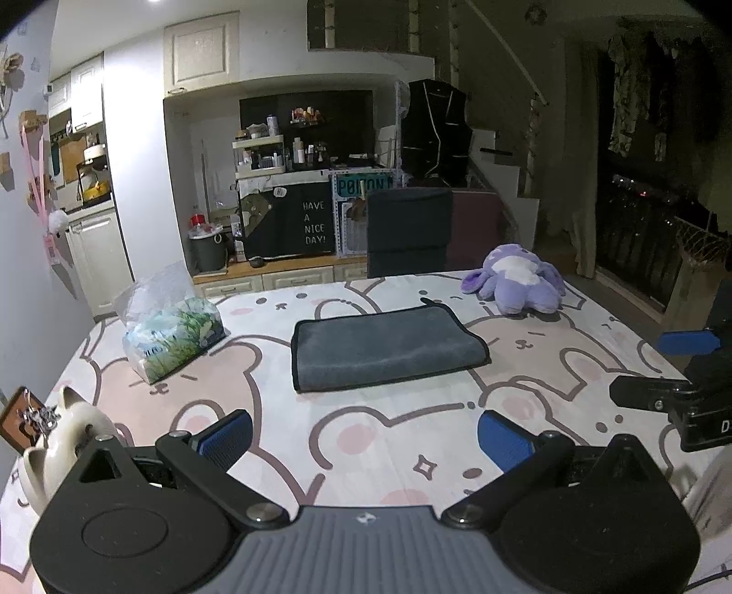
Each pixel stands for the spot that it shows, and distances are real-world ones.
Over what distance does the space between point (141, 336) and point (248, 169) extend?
1842 mm

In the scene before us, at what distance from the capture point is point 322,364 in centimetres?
50.1

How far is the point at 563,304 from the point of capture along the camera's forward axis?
2.262 ft

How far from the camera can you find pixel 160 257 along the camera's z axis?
6.453ft

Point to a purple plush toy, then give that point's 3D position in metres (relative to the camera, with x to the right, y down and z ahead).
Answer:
(517,286), at (0.304, -0.096, 0.629)

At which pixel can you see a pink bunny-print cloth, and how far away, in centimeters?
(375,438), 40.8 centimeters

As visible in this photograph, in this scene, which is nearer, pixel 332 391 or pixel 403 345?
pixel 332 391

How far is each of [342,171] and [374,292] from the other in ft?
5.216

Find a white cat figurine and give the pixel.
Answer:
(64, 429)

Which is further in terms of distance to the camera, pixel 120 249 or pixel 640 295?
pixel 640 295

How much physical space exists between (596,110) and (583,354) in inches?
115.52

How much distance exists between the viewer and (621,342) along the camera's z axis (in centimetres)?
55.9

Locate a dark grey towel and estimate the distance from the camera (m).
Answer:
[384, 347], 0.551 m

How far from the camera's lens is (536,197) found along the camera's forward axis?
7.769 feet

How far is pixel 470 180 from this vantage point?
2140 mm

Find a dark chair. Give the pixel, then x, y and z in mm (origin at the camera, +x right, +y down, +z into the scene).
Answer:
[407,238], at (181, -404, 1394)

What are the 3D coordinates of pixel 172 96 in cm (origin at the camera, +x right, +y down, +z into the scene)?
(-115.4, -143.0, 143.6)

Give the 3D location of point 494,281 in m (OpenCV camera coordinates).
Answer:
(0.278, -0.113, 0.689)

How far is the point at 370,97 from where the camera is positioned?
6.787 ft

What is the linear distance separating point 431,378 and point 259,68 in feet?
6.584

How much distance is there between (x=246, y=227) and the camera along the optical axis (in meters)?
2.115

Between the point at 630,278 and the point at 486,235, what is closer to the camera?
the point at 486,235
